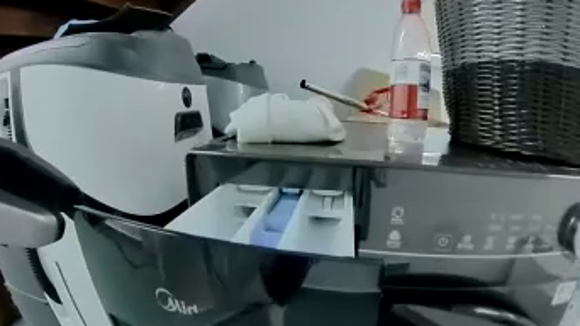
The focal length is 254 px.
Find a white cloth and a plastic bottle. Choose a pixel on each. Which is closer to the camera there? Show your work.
White cloth: pixel (282, 116), depth ~ 30.8 cm
Plastic bottle: pixel (409, 75), depth ~ 35.0 cm
Comparison: 30.8 < 35.0
Closer to the camera: white cloth
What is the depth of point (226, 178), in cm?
27.7
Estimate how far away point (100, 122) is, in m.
0.386
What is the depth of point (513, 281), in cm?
24.8
